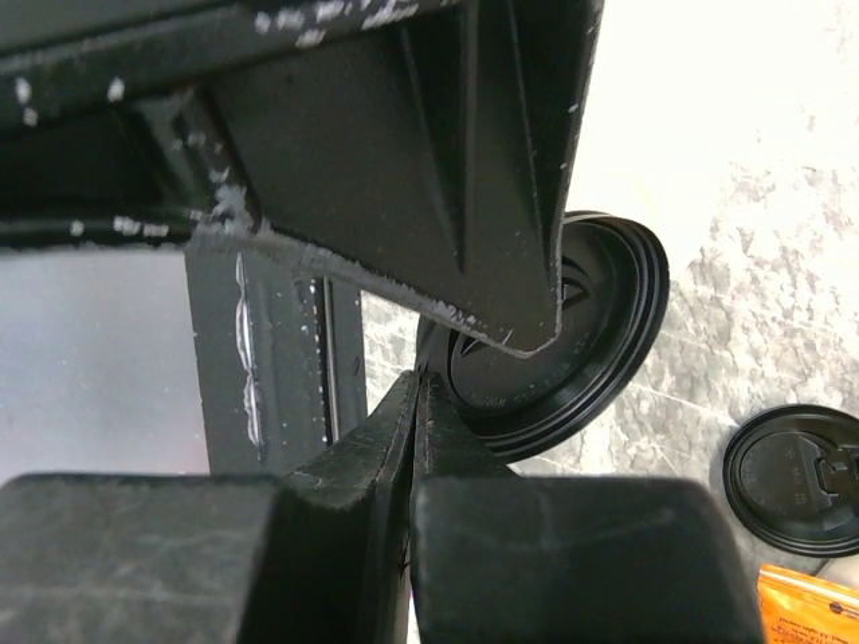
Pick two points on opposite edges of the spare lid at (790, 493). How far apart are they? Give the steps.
Real size ≈ 9.2 cm
Edge pixels: (790, 405), (790, 552)
Size in the image = 552 − 405 = 147 px
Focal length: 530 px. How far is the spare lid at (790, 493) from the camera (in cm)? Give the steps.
Distance = focal length × real size / size in the image = 530 × 9.2 / 147 = 33.2 cm
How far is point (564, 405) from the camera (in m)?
0.185
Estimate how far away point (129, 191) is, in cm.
5.9
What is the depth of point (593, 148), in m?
0.351
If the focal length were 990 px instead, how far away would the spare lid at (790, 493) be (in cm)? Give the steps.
Distance = focal length × real size / size in the image = 990 × 9.2 / 147 = 62.0 cm
